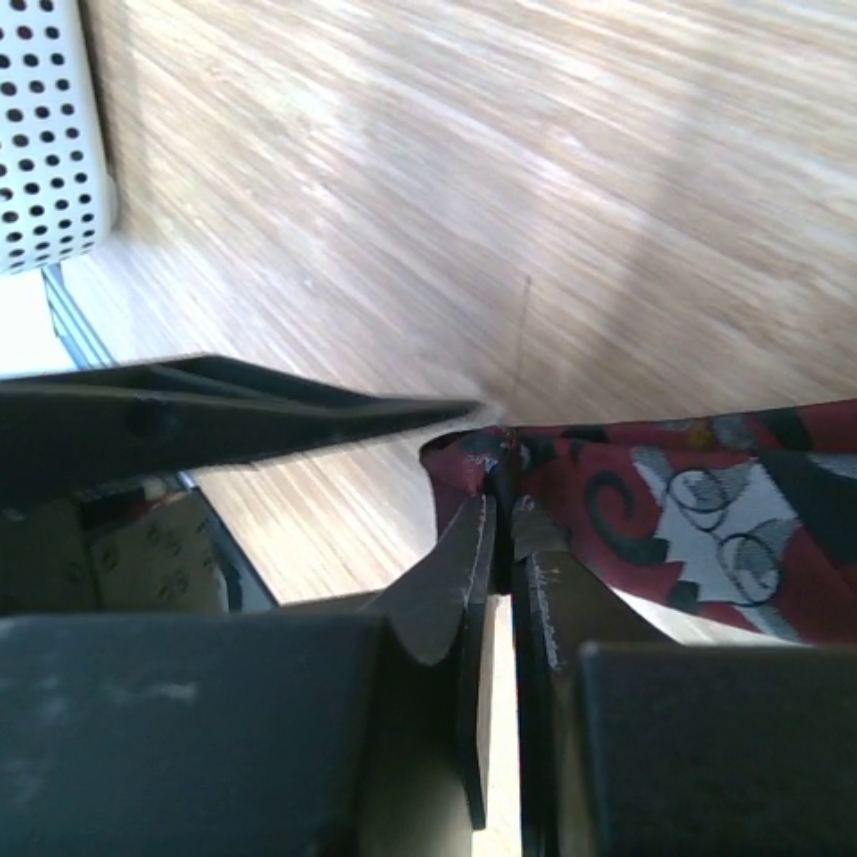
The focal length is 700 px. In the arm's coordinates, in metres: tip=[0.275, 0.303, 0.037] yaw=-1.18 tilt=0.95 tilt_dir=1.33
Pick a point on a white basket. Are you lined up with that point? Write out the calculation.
White basket: pixel (29, 188)
Where the gripper would land, going straight down: (551, 493)
Offset right in the picture ≈ -0.326 m
Offset up in the picture ≈ 0.055 m
Picture right, in the arm's axes = (cos(yaw), sin(yaw)) = (cos(-1.18), sin(-1.18)) = (0.381, -0.925)
Picture up, in the arm's axes = (-sin(yaw), cos(yaw)) = (0.925, 0.381)
Move = offset right × picture right + offset up × picture up = -0.326 × (0.381, -0.925) + 0.055 × (0.925, 0.381) = (-0.073, 0.323) m
Target = tip + move = (0.275, 0.303) + (-0.073, 0.323) = (0.202, 0.626) m
Distance to move = √((-0.073)² + 0.323²) = 0.331 m
Lined up (within 0.02 m)? 0.331 ≥ 0.02, so no
